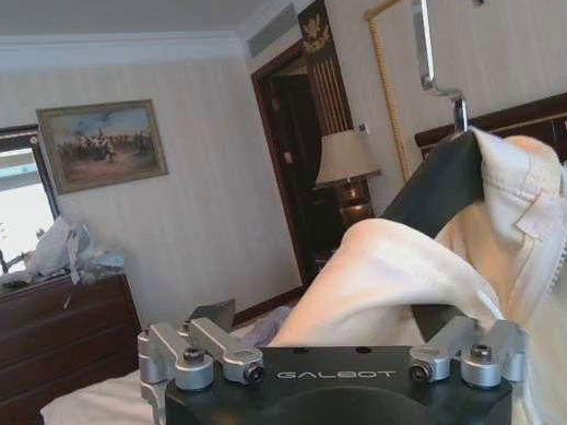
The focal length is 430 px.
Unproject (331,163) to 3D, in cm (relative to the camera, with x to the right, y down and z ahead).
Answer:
(30.9, -31.2, 272.7)

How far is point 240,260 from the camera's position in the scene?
378.9 centimetres

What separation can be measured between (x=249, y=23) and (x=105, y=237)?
6.907ft

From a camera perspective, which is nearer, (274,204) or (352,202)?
(352,202)

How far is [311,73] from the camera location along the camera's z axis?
124.53 inches

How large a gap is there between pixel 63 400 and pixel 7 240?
192.7cm

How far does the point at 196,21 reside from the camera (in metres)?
3.446

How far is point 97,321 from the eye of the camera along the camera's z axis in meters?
2.728

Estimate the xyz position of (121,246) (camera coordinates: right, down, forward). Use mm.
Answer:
(-1212, 254, 3287)

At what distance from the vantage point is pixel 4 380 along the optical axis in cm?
246.6

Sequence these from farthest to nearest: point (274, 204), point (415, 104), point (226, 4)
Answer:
point (274, 204) > point (226, 4) > point (415, 104)

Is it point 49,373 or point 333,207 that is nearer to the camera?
point 49,373

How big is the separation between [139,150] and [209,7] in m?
1.204

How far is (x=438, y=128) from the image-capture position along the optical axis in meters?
2.337

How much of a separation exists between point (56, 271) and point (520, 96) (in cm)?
277.5

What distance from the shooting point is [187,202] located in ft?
11.697

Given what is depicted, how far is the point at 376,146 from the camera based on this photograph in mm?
2838
